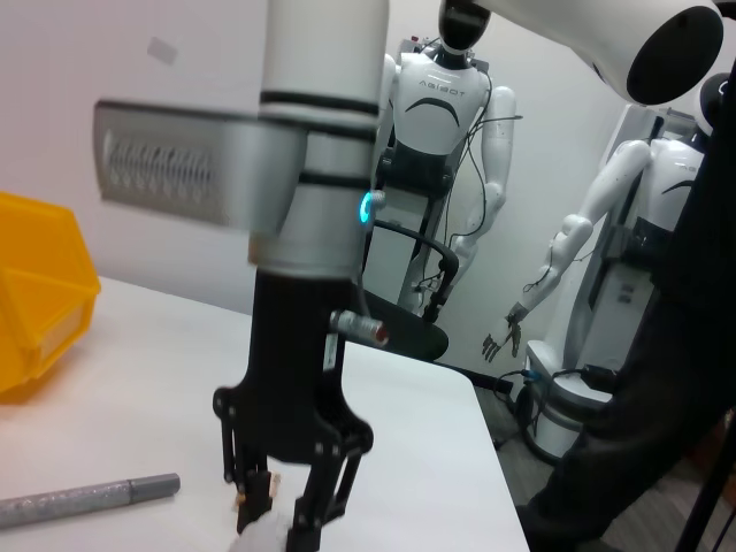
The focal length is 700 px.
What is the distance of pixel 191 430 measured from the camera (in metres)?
0.527

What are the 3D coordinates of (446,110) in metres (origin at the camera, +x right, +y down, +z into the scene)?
(0.282, -0.546, 2.281)

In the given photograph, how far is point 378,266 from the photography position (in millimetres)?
2594

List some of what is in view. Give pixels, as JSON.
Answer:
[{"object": "white paper ball", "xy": [262, 536]}]

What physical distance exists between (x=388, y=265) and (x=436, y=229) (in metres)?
0.221

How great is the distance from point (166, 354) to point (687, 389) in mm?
1055

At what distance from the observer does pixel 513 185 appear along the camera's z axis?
9.105ft

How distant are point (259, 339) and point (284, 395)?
0.028 meters

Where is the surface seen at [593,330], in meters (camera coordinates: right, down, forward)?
(0.881, 0.196, 2.654)

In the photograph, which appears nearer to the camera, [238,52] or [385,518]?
[385,518]

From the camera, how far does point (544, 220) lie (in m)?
2.824

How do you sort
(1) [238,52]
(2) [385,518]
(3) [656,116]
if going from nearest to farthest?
1. (2) [385,518]
2. (1) [238,52]
3. (3) [656,116]

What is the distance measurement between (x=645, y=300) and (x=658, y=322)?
1330 millimetres

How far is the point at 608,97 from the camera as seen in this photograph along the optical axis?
2.692 metres

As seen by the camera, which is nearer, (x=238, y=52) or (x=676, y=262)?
(x=238, y=52)

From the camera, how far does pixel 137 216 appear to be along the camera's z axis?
0.822 m

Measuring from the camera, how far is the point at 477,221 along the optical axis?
7.615 feet

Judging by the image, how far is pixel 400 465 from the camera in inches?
22.06
